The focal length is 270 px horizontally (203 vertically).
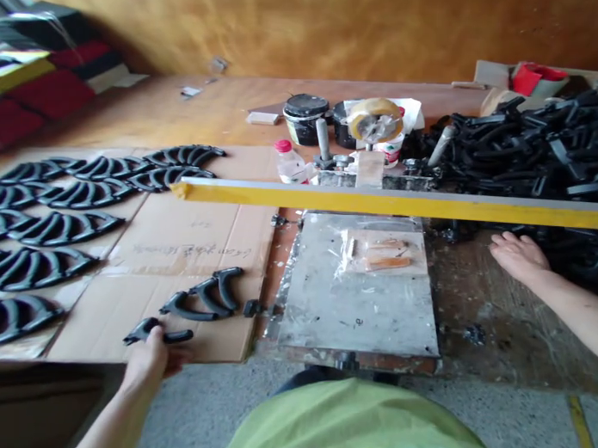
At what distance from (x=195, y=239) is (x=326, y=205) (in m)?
0.570

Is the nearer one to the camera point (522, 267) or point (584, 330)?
point (584, 330)

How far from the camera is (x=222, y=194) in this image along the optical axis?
0.161m

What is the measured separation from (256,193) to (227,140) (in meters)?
0.840

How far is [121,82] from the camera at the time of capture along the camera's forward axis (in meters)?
1.204

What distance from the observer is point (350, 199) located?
0.474 feet

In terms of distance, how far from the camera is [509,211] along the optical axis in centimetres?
12.6

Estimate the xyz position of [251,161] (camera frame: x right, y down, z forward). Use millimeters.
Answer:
(-134, -243, 778)

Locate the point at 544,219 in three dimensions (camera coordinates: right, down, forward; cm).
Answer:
(12.9, -0.3, 12.3)

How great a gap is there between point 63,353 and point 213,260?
0.292 m

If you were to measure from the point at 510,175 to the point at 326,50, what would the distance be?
0.952 m

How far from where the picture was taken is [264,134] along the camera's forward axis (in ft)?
2.915

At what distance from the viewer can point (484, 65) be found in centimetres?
65.5

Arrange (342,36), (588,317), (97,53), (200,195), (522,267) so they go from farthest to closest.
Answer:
(97,53)
(342,36)
(522,267)
(588,317)
(200,195)

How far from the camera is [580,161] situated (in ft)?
1.333

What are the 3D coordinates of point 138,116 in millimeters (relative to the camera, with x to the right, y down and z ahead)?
(-581, -535, 1041)

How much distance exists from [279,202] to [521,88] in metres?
0.893

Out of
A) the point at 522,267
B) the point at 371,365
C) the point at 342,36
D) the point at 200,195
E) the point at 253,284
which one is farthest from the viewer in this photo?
the point at 342,36

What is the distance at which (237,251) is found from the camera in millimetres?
625

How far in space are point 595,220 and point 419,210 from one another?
9.0 cm

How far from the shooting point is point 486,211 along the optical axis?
5.07 inches

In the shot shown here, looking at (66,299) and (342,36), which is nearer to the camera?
(66,299)

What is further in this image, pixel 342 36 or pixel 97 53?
pixel 97 53
